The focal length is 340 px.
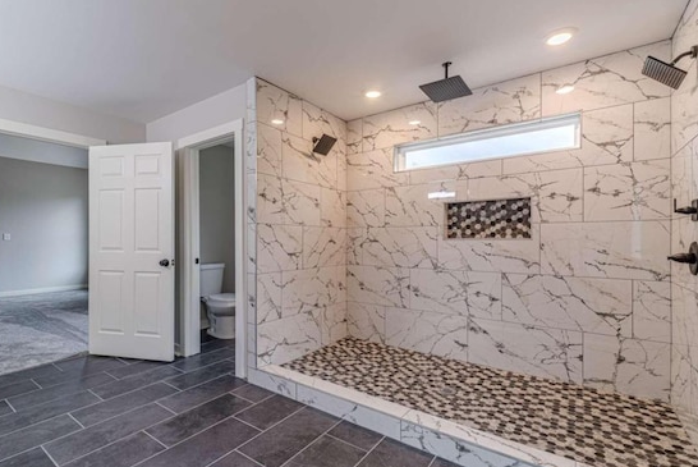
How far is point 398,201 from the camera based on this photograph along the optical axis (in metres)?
3.35

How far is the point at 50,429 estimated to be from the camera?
195 centimetres

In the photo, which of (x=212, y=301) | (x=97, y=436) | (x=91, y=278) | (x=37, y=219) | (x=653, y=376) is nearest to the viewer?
(x=97, y=436)

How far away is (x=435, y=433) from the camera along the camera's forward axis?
1.81 metres

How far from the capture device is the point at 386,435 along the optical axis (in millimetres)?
1982

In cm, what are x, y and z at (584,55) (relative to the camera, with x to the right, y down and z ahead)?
(166, -124, 249)

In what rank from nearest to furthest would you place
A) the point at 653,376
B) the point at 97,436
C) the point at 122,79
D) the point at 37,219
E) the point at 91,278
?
the point at 97,436, the point at 653,376, the point at 122,79, the point at 91,278, the point at 37,219

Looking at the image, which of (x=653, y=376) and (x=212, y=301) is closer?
(x=653, y=376)

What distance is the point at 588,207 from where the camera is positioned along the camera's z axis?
2.48 meters

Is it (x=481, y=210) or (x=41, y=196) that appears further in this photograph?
(x=41, y=196)

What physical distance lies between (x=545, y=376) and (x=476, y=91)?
2.37 m

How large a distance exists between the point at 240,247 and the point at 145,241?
3.63 feet

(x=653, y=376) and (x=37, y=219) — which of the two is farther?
(x=37, y=219)

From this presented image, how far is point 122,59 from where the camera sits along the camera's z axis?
2.44 metres

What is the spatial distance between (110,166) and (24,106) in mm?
755

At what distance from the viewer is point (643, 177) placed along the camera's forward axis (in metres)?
2.32

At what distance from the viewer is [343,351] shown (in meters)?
3.22

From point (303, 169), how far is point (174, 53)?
1.31 m

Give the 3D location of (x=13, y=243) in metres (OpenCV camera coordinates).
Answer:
(-6.81, 0.22, 6.61)

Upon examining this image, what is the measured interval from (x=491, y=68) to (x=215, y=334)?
3.90 metres

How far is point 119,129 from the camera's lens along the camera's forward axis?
11.6 feet

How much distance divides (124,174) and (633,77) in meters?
4.23

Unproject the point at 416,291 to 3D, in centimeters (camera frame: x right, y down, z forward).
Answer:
(64, 56, 322)
